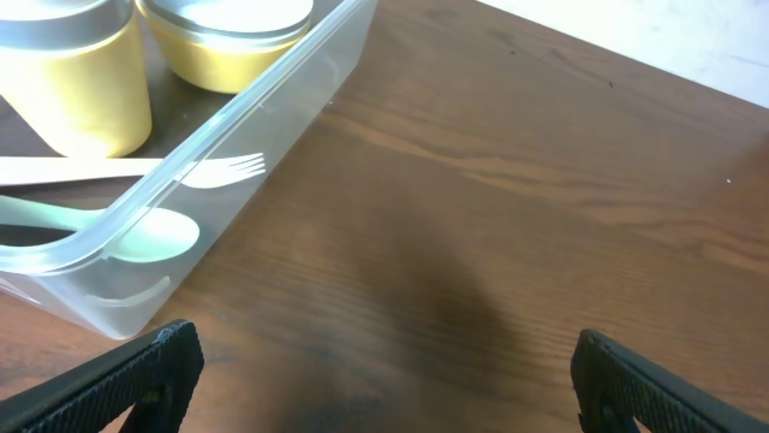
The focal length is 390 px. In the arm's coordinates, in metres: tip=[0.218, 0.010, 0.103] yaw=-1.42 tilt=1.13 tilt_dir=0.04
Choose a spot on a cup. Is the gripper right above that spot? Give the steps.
Cup: pixel (73, 70)
Spot straight below the gripper: below the image
Offset right in the image ≈ -0.135 m
Offset up in the image ≈ 0.126 m
Image right, in the arm's axes = (cos(yaw), sin(yaw)) = (cos(-1.42), sin(-1.42)) = (0.150, -0.989)
Image up, in the arm's axes = (-sin(yaw), cos(yaw)) = (0.989, 0.150)
Move = offset right × image right + offset up × image up = -0.135 × (0.150, -0.989) + 0.126 × (0.989, 0.150) = (0.104, 0.152) m
Target = tip + move = (0.218, 0.010) + (0.104, 0.152) = (0.322, 0.162) m
Distance to move = √(0.104² + 0.152²) = 0.184 m
Lined up (within 0.02 m)? 0.184 ≥ 0.02, so no
